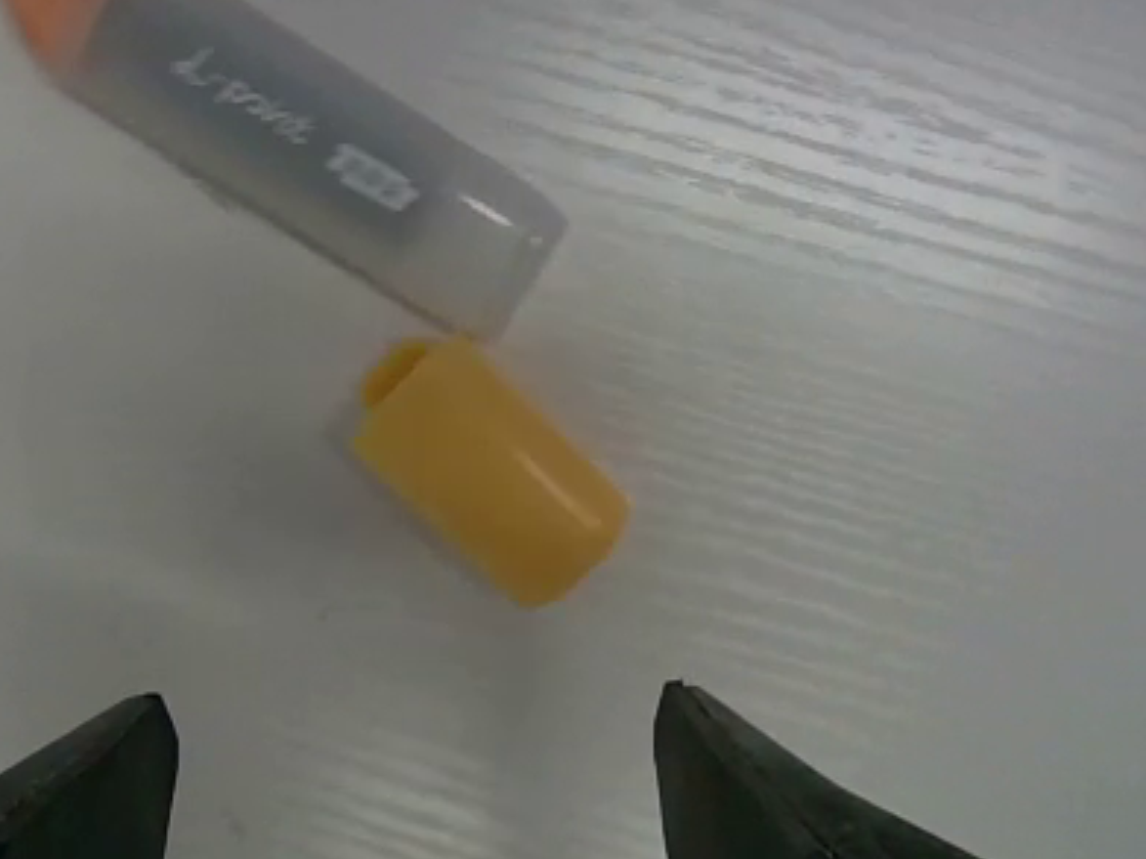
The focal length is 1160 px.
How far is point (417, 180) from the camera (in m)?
0.174
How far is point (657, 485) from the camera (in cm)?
18.3
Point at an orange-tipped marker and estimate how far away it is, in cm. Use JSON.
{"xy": [150, 42], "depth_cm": 17.0}
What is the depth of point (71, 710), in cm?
19.7
